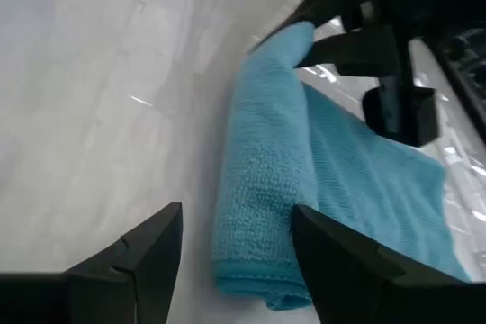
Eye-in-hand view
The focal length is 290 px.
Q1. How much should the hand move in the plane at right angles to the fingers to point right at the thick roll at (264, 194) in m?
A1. 0.009 m right / 0.004 m up

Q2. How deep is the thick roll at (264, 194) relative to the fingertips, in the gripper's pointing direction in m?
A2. Approx. 0.007 m

